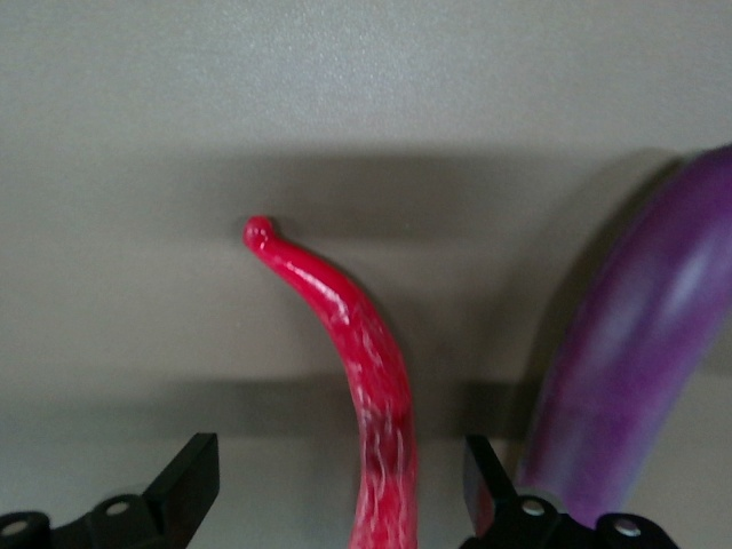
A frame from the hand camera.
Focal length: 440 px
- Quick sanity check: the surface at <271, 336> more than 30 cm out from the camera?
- no
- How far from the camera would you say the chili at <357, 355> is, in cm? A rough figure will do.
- 15 cm
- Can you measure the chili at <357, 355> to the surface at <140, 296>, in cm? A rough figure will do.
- 8 cm
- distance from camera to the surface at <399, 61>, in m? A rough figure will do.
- 0.14 m
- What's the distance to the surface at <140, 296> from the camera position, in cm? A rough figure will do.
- 16 cm
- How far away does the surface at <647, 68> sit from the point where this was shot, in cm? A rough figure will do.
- 14 cm
